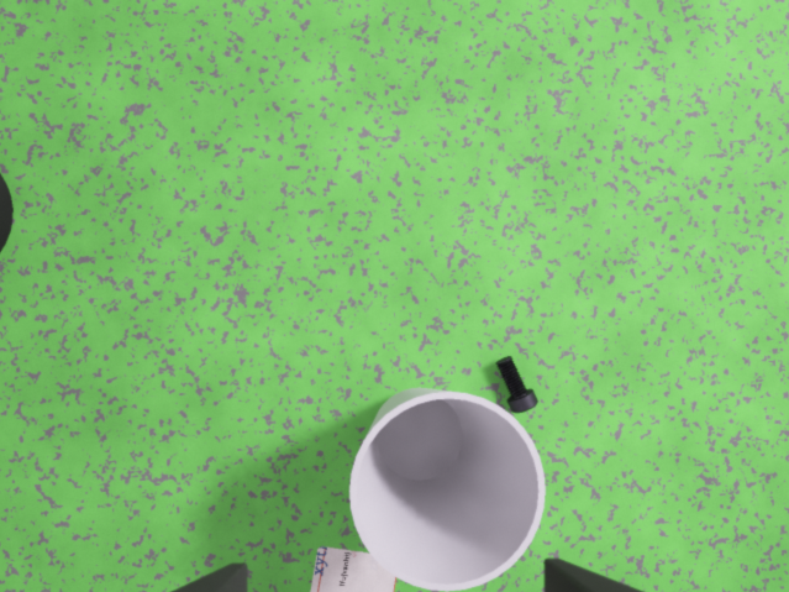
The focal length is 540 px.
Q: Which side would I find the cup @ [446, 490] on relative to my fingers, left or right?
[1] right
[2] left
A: 1
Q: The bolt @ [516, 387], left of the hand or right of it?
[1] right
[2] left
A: 1
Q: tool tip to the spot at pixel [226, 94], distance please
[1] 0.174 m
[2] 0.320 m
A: 2
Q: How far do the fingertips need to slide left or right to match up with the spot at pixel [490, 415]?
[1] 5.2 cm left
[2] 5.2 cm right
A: 2
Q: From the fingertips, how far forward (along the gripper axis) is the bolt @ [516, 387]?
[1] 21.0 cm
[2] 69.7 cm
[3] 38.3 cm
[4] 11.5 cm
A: 1
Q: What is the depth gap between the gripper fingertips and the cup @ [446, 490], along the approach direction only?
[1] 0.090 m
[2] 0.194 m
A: 2
